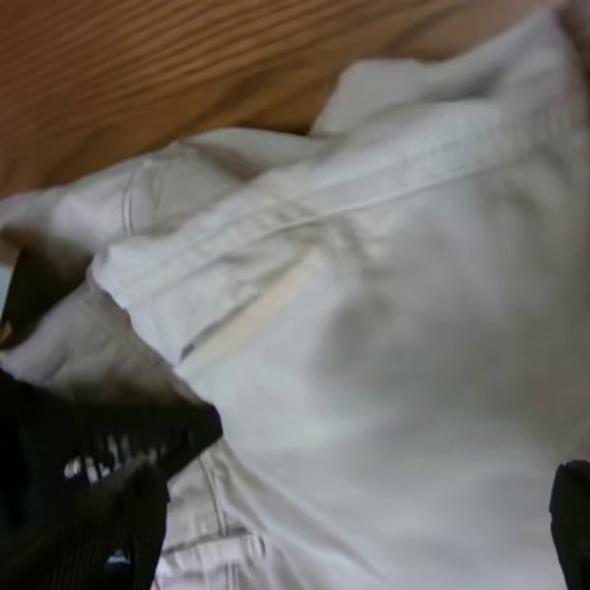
planar gripper move to the cloth located at (346, 271): 0.4 cm to the left, then 0.3 cm up
